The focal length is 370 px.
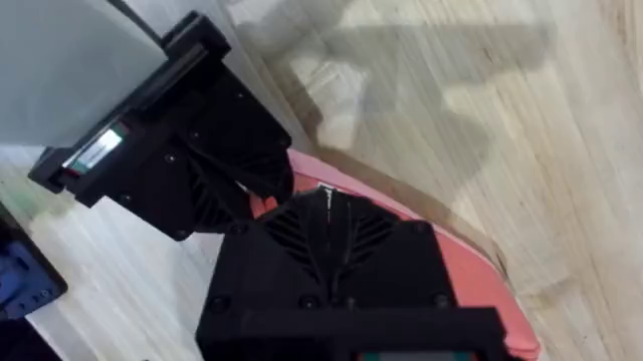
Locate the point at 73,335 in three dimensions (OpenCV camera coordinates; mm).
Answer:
(-264, 169, 385)

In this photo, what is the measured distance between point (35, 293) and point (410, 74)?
0.406m

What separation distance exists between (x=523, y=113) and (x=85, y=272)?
417 mm

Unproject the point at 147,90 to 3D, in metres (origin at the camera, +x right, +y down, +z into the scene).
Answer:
(-0.075, -0.036, 0.155)

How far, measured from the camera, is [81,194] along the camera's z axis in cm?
16.2

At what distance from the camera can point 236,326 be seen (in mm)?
118

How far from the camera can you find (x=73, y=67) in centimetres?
10.9

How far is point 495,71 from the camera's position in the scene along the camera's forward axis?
0.880ft

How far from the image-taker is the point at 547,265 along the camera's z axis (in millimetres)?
307

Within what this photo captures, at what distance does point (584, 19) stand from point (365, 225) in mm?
221

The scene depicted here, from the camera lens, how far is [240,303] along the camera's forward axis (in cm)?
13.1

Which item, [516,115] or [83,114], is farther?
[516,115]

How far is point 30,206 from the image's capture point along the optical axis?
34.4 cm

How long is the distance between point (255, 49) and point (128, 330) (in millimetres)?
310

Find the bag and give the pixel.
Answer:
(462, 291)

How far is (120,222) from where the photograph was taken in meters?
0.339

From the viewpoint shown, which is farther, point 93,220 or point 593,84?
point 93,220

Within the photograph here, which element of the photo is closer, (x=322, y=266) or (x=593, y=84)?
(x=322, y=266)
